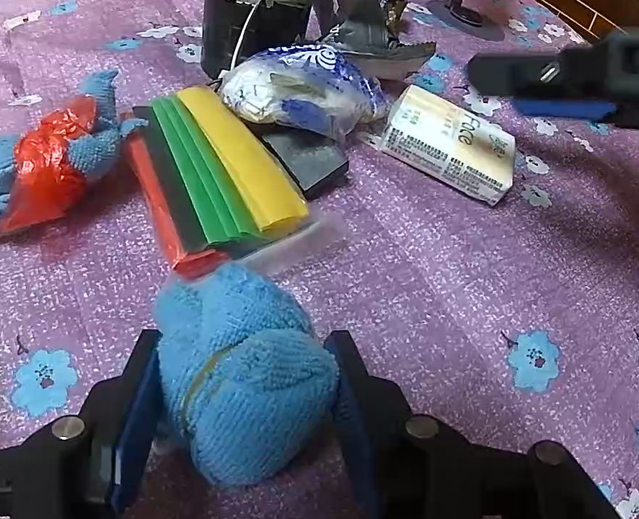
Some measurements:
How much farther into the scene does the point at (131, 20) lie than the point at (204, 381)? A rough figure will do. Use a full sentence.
Measured from the camera, the point at (131, 20) sits behind the point at (204, 381) by 0.15 m.
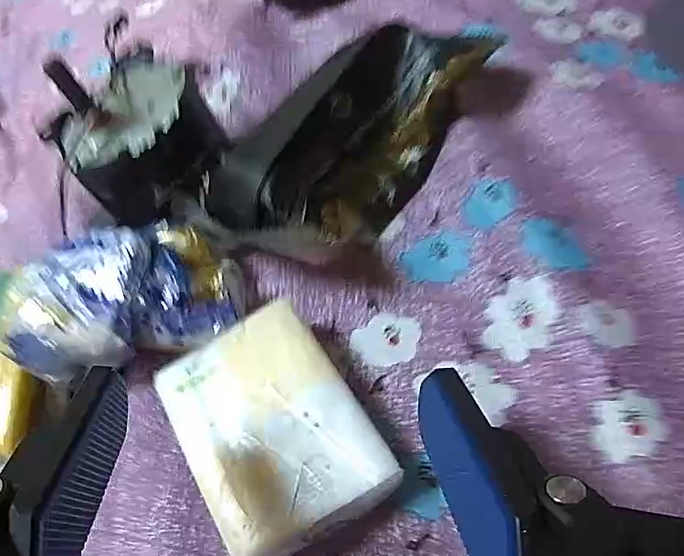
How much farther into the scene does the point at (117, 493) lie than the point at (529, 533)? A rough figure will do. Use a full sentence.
Measured from the camera, the point at (117, 493) sits behind the point at (529, 533) by 0.09 m.
